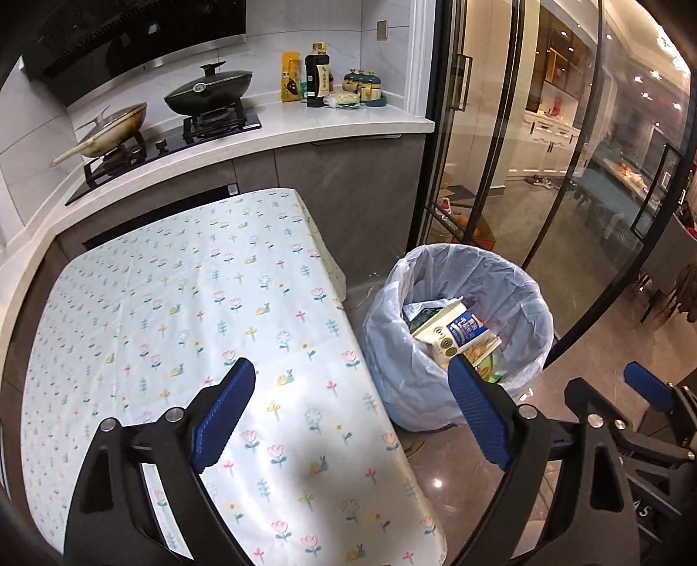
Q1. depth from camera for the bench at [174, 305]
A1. 12.8 inches

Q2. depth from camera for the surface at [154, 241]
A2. 16.8 inches

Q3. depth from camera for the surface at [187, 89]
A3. 21.6 inches

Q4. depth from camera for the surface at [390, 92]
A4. 33.8 inches

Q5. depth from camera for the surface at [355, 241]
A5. 40.6 inches

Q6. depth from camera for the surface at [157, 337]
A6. 11.4 inches

